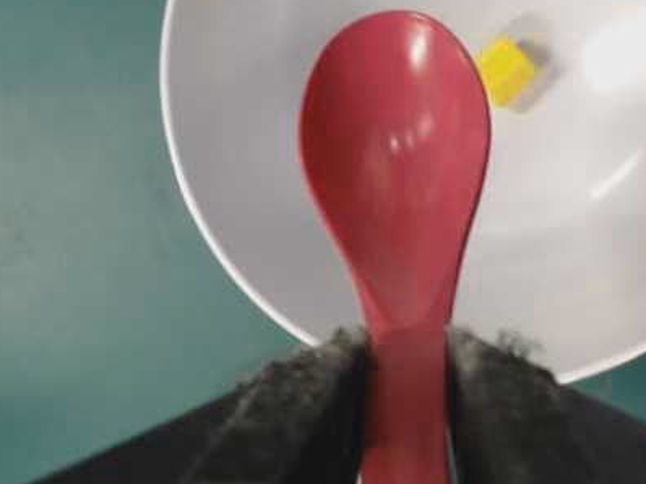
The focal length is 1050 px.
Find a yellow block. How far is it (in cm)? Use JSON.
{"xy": [507, 69], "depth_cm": 26.3}
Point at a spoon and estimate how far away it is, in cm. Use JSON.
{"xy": [385, 223], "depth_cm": 16.6}
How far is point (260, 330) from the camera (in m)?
0.316
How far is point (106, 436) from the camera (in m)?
0.334
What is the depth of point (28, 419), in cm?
34.0
